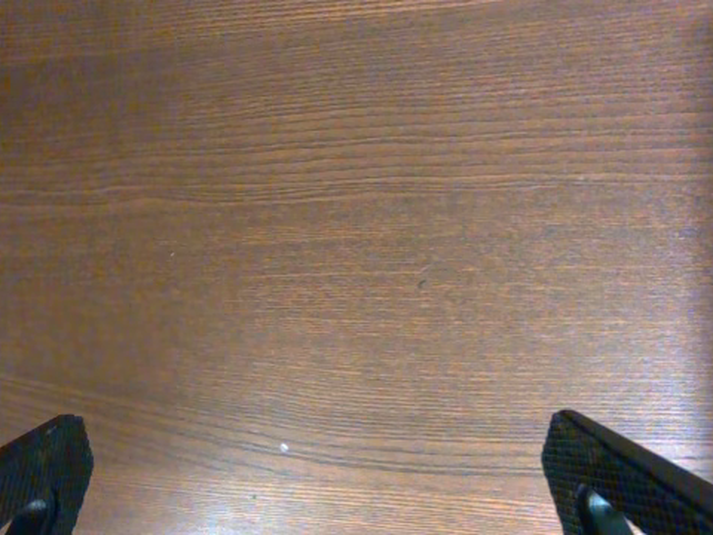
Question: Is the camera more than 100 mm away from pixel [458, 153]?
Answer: yep

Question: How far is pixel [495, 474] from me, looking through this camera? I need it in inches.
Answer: 11.0 in

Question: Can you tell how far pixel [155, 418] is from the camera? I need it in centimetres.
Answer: 30.5 cm

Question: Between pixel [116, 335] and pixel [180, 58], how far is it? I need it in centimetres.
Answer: 18.3 cm

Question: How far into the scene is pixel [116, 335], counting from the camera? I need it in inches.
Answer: 12.1 in

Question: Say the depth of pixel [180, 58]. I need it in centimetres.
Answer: 29.5 cm

